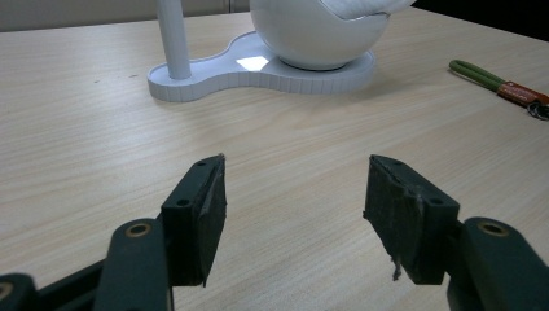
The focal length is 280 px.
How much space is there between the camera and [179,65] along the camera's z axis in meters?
0.246

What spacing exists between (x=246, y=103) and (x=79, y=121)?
0.133 metres

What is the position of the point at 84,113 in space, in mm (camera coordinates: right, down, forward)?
(-153, -34, 225)

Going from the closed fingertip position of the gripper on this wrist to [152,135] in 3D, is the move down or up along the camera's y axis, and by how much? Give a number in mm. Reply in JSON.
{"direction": "up", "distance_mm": 22}

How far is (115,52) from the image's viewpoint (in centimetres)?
33.0

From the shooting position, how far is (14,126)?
20.6cm

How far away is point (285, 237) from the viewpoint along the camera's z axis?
0.146 metres

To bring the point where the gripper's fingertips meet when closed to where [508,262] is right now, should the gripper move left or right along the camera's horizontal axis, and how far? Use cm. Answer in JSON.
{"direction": "right", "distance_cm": 3.6}

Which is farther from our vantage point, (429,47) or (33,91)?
(429,47)

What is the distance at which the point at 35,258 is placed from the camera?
0.421ft

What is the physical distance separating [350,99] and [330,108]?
0.095 ft

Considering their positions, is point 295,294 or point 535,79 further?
point 535,79

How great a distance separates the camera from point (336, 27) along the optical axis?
22.8cm

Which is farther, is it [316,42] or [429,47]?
[429,47]

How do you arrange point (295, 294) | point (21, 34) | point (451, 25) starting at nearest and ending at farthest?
1. point (295, 294)
2. point (21, 34)
3. point (451, 25)

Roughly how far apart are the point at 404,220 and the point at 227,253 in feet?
0.290

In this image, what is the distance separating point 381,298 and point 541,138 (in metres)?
0.225

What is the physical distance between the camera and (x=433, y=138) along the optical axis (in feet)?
0.745

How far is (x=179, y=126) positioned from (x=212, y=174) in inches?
5.66

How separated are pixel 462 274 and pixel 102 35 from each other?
45.4cm

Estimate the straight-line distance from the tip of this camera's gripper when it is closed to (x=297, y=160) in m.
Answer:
0.082

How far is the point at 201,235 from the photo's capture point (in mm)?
71

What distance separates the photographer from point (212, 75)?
260 millimetres

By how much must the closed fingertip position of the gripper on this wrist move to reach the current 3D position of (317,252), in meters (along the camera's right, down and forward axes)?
(0.012, 0.041, 0.027)

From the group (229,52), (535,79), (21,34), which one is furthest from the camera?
(21,34)

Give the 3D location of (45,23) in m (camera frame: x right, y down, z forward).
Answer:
(-1.023, -0.590, 1.250)

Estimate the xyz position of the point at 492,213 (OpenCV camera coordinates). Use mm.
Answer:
(131, 35, 168)
